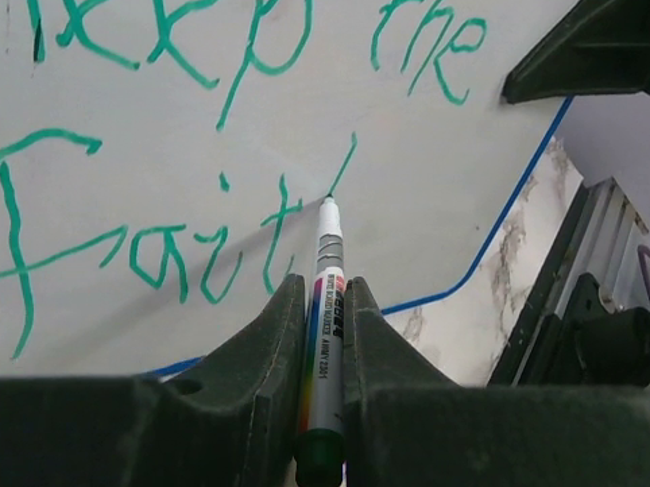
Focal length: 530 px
Please give distance of the spot at [478, 309] from the spot at [529, 88]. Answer in mm. A rough figure will do. Say it as you would aloud.
two hundred seventeen millimetres
Please report the distance between the lens and the spot at [178, 111]. Answer in mm. A rough figure will do. Say it as you would aloud.
one hundred fifty-six millimetres
Does the camera see the spot at [15, 270] at a greater distance than the spot at [22, 479]?
yep
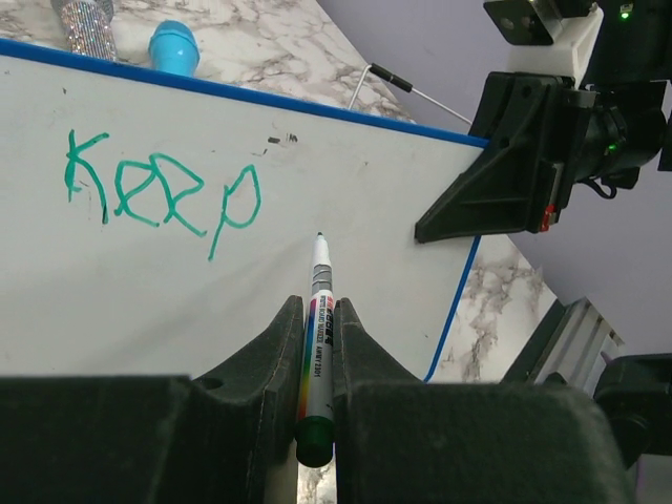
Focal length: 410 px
Please give distance of the spot at [427, 328] from the spot at [75, 272]. Answer in mm. A rough figure will do. Say it as you would aloud.
two hundred forty-two millimetres
Please report the distance between the lens and the spot at [231, 310]. Answer in mm. A rough figure will do. Say it as you would aloud.
two hundred forty-three millimetres
Does the camera see the spot at [564, 78] at a greater distance than the spot at [75, 272]?
yep
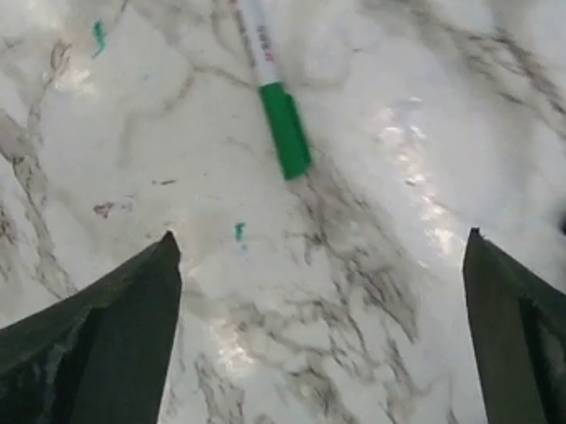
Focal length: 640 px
Please give distance of the spot at [422, 321] from the spot at [507, 234]. Answer in mm. A rough figure will do. Say it as you would aloud.
fifty-seven millimetres
Please report the distance between the lens and the spot at [422, 321]. Answer in mm. A rough figure will do. Say it as you would aloud.
three hundred millimetres
